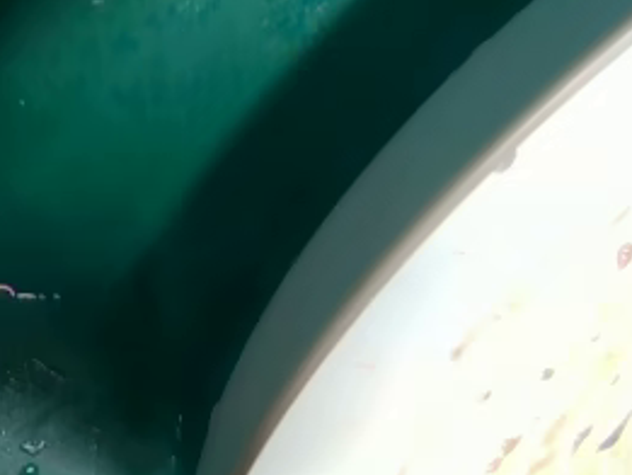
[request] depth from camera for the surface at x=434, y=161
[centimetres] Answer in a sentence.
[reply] In camera coordinates, the surface at x=434, y=161 has a depth of 8 centimetres.
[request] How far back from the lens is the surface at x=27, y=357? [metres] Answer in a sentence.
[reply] Measured from the camera, the surface at x=27, y=357 is 0.08 metres away.
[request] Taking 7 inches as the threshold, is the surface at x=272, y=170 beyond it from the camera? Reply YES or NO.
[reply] NO
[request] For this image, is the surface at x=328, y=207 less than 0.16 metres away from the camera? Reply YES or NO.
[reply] YES
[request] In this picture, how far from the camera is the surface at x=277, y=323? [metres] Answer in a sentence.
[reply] In camera coordinates, the surface at x=277, y=323 has a depth of 0.09 metres.
